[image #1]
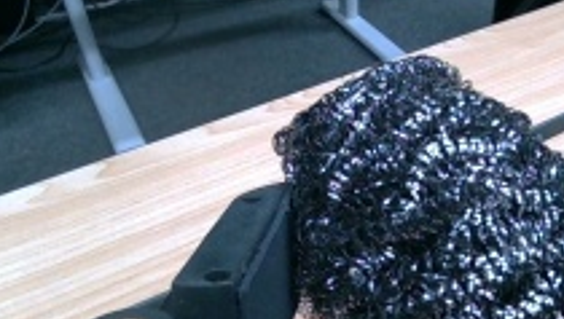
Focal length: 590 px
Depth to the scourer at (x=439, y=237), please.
The distance from the camera to the scourer at (x=439, y=237) comes out to 69 mm.
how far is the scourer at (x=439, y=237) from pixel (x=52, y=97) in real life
distance from pixel (x=52, y=97) to the scourer at (x=439, y=237) is roughly 1712 mm
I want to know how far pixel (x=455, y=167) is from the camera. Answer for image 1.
The camera sees pixel (x=455, y=167) at a depth of 72 mm.
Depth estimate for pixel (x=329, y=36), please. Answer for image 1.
From where the picture was taken, pixel (x=329, y=36) is about 1810 mm away.
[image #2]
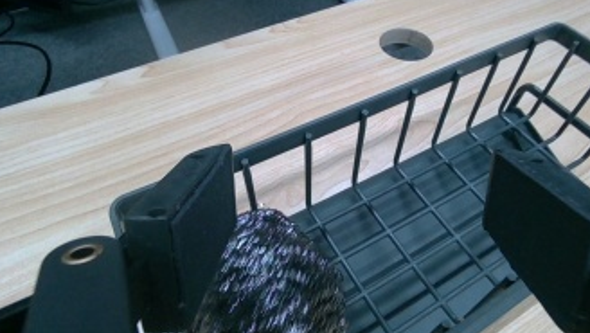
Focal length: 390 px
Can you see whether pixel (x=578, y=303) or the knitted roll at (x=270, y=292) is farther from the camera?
Between pixel (x=578, y=303) and the knitted roll at (x=270, y=292), the more distant from the lens is the knitted roll at (x=270, y=292).
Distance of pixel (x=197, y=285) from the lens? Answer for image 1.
Pixel (x=197, y=285) sits 68 mm from the camera.
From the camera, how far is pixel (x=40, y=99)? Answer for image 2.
Judging by eye, pixel (x=40, y=99) is 311 mm from the camera.
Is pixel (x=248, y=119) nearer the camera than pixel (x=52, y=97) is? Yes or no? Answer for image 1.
Yes.
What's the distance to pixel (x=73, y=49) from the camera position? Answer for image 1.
The depth of pixel (x=73, y=49) is 1845 mm.
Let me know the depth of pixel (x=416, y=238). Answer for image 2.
Pixel (x=416, y=238) lies at roughly 205 mm from the camera.
